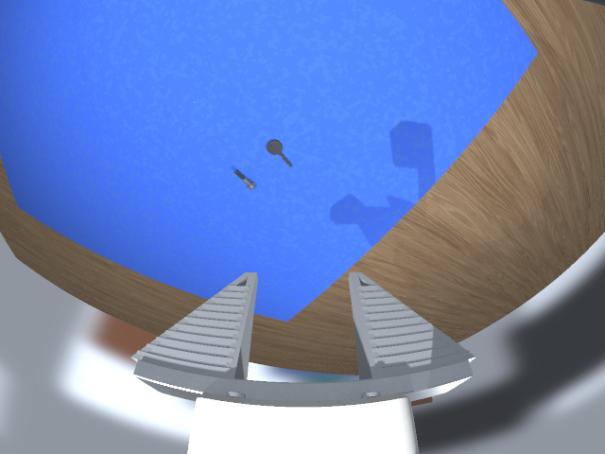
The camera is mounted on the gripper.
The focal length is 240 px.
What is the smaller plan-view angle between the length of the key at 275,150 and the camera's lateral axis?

45°

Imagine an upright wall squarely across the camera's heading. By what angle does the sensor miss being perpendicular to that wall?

44°

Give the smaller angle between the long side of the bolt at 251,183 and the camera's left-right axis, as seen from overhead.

51°

